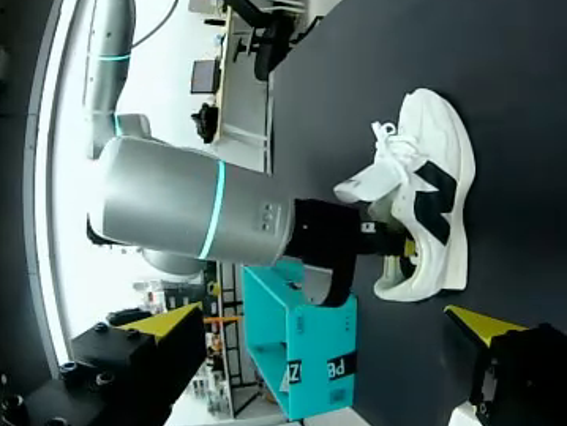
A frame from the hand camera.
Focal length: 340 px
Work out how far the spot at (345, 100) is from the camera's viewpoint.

Approximately 0.70 m

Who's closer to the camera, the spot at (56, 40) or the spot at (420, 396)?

The spot at (420, 396)

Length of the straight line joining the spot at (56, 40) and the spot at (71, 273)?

Approximately 2.40 m

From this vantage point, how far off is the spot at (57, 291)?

Approximately 2.89 m

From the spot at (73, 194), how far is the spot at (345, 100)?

Approximately 3.23 m

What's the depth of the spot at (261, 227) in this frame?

Approximately 0.30 m

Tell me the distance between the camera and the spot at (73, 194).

Approximately 2.95 m

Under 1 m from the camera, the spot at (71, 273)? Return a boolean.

False

